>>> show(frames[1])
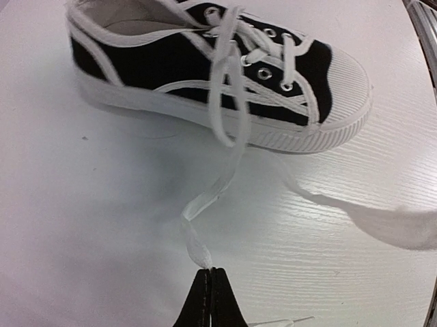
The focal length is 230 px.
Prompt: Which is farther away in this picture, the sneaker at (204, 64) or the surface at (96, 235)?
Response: the surface at (96, 235)

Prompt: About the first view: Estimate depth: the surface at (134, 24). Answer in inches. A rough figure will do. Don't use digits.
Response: six inches

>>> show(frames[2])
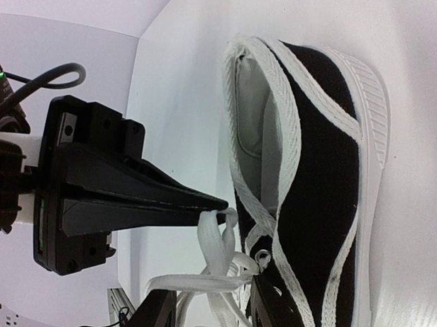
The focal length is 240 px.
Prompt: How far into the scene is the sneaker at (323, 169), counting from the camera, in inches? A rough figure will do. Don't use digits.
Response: three inches

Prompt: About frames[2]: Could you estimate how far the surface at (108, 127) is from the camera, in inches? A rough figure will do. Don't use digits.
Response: six inches

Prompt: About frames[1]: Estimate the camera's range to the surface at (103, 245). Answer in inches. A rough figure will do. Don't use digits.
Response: six inches

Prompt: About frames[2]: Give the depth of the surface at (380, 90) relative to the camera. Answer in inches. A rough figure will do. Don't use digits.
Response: four inches

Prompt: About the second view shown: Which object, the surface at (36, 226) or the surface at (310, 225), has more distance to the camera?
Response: the surface at (36, 226)

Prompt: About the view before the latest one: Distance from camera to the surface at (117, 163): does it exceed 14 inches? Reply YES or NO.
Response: NO

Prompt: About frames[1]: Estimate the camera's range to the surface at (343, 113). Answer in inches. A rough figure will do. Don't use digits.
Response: six inches

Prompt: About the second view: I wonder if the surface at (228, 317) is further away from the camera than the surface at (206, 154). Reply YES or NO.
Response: NO

